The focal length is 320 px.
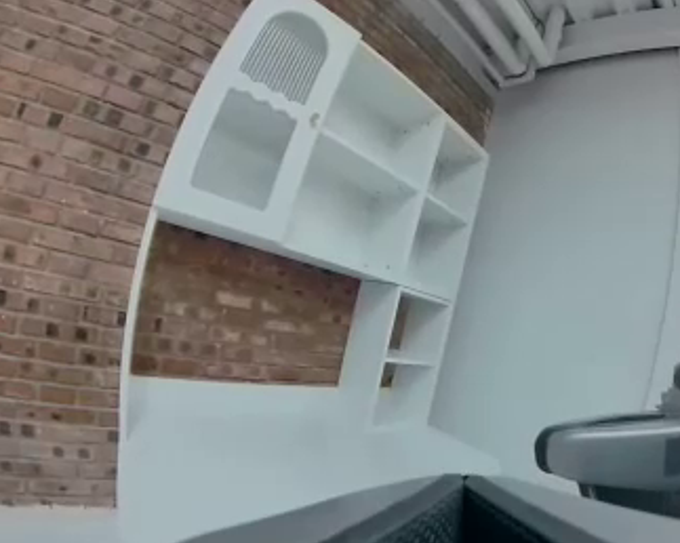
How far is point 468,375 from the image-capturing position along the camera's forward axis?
1.318m

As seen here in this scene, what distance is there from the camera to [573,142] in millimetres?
1211

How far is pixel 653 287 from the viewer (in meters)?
0.761

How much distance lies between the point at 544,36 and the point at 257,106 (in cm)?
153.8

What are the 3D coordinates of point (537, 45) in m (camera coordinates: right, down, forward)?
(0.810, -1.128, 1.172)

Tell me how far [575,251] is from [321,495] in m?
1.258

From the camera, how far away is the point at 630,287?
0.835m

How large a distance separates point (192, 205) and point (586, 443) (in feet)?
2.578

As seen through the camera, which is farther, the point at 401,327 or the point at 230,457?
the point at 401,327

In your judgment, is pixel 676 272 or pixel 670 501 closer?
pixel 670 501

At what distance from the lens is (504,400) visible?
1.132 m

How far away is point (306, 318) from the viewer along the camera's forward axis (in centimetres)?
121.3

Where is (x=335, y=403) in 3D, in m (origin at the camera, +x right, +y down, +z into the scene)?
(-0.036, 0.489, 1.163)

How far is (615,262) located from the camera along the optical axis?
910mm

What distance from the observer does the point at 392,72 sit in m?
0.972

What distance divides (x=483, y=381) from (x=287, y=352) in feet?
2.760

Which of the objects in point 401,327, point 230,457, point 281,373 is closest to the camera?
point 230,457

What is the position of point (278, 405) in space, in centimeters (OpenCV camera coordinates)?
(-22.8, 44.4, 107.2)

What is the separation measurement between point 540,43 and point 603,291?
47.89 inches

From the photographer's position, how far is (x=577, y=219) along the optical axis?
1091mm

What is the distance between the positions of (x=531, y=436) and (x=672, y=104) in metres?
1.640

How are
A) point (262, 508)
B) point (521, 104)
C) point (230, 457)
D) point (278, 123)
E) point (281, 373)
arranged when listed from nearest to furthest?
point (262, 508) < point (230, 457) < point (278, 123) < point (281, 373) < point (521, 104)

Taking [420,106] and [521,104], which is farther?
[521,104]
